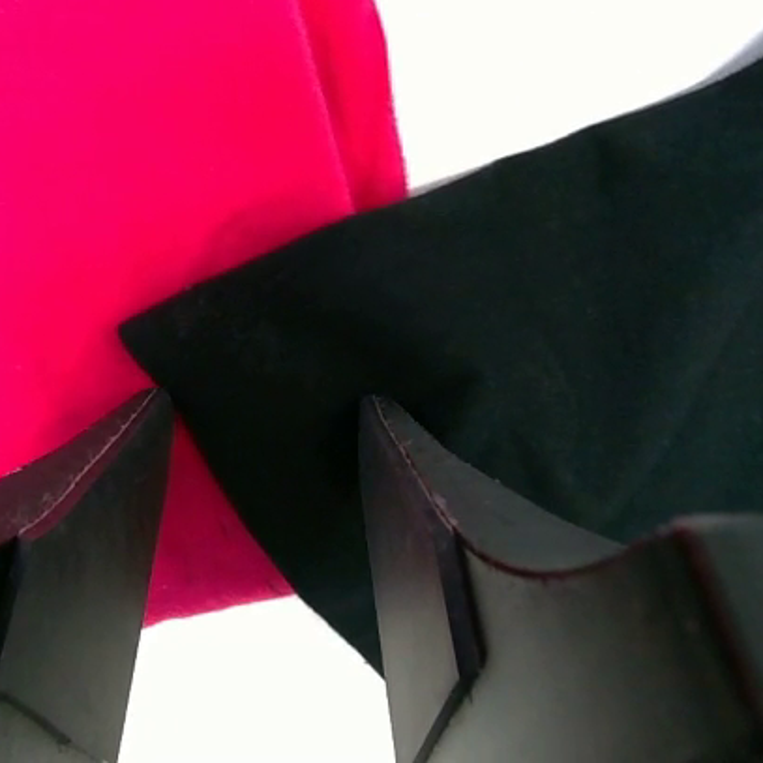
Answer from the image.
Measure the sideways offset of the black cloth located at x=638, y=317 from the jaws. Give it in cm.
right by 7.9 centimeters
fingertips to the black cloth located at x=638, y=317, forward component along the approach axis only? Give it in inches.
0.7 inches
